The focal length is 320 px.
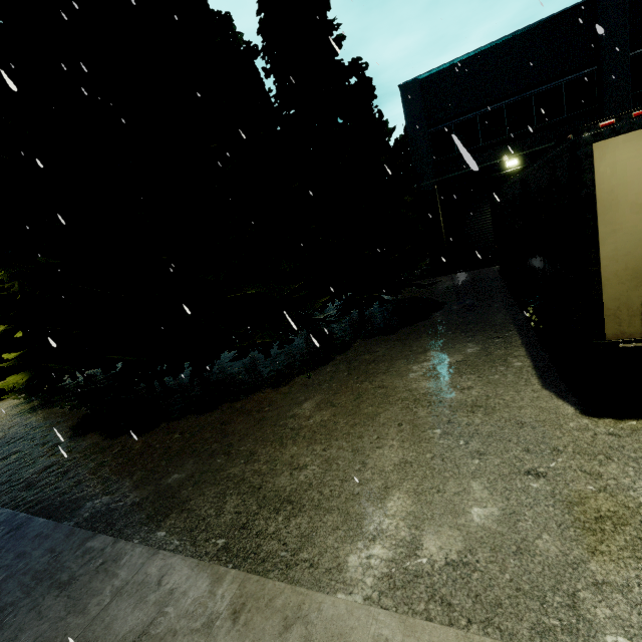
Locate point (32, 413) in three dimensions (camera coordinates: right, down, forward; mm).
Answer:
(-10458, 3365, 11641)

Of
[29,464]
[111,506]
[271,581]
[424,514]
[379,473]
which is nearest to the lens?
[271,581]

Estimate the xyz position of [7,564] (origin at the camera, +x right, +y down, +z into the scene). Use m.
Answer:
(-4.11, 3.19, 4.21)

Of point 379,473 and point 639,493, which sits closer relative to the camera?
point 639,493

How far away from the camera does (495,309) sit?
999cm

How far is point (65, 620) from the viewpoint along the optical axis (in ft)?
10.6

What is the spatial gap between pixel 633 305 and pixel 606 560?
2.68 metres

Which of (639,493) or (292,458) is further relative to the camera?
(292,458)

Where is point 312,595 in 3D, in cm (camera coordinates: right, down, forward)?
(-8, 244, 286)

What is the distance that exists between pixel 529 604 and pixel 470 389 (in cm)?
359

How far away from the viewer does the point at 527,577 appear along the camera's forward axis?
8.92 feet

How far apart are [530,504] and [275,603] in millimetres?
2713

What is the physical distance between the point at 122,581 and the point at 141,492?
6.41ft

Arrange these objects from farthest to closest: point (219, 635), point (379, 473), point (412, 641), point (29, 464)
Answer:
point (29, 464) → point (379, 473) → point (219, 635) → point (412, 641)

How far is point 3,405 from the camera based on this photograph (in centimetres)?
1413

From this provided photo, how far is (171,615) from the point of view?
3.00 m

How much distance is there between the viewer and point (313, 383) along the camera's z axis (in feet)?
25.9

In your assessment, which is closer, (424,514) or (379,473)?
(424,514)

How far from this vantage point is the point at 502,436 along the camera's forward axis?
14.6ft

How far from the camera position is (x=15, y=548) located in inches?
176

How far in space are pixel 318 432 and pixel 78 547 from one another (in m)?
3.59

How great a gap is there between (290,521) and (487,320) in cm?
775

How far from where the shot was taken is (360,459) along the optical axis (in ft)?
15.4
